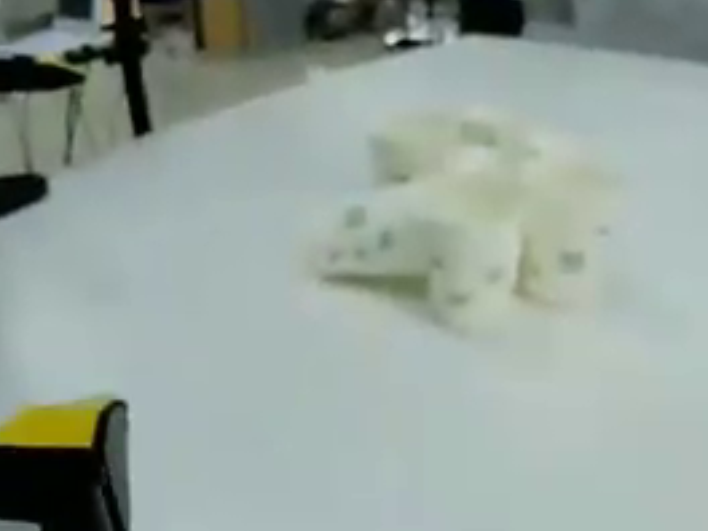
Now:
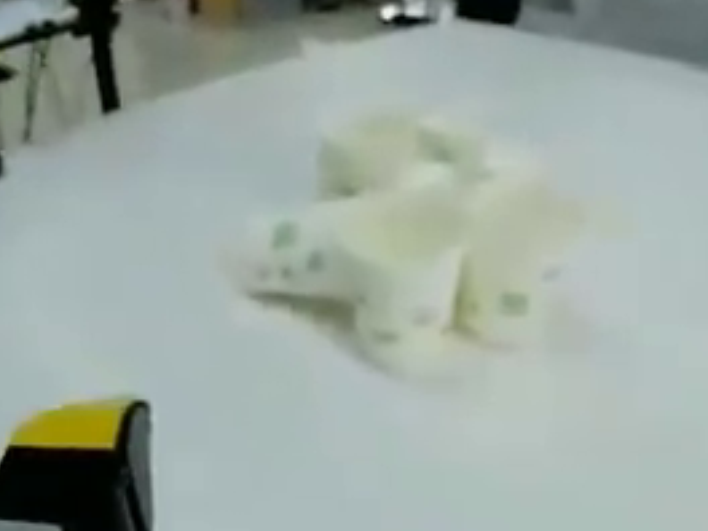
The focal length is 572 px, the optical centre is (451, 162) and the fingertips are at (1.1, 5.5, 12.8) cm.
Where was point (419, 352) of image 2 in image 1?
[488, 313]
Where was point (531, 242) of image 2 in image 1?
[582, 206]
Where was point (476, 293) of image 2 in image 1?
[536, 257]
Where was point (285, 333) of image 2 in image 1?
[355, 311]
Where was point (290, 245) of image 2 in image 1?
[362, 226]
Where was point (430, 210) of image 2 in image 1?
[486, 184]
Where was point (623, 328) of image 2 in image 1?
[666, 287]
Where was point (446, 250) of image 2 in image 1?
[508, 216]
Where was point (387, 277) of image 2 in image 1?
[463, 236]
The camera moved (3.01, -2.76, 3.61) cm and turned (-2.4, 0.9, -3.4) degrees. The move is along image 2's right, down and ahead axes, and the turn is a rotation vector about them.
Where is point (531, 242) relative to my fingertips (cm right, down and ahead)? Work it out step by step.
Same point in image 1: (582, 206)
Lens distortion: small
With the camera's turn undone = (582, 206) rotated by (2.4, -0.9, 3.4) degrees = (570, 189)
Disparity in y = 189 - 242 = -53 px
Pixels from centre = 189 - 162 = 27 px
Depth = (focal length × move down - pixels from centre × move ahead) / disparity = (572 × (-2.76) - 27 × 3.61) / (-53) = (-1578.72 - 97.47) / (-53) = -1676.19 / (-53) = 31.6 cm
Right of the camera ≈ 4.5 cm
Down from the camera ≈ 4.6 cm
Offset = (right, down, depth) - fingertips = (4.5, 4.6, 31.6) - (1.1, 5.5, 12.8) = (3.4, -0.9, 18.8) cm
Between the fingers? no
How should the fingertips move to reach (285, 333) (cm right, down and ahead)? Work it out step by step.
Same point in image 1: (355, 311)
Lens distortion: too large to triangulate
Depth by eye ≈ 33.1 cm
Right of the camera ≈ -10.3 cm
Down from the camera ≈ 10.6 cm
Offset = (right, down, depth) - fingertips = (-10.3, 10.6, 33.1) - (1.1, 5.5, 12.8) = (-11.4, 5.1, 20.3) cm
Between the fingers? no
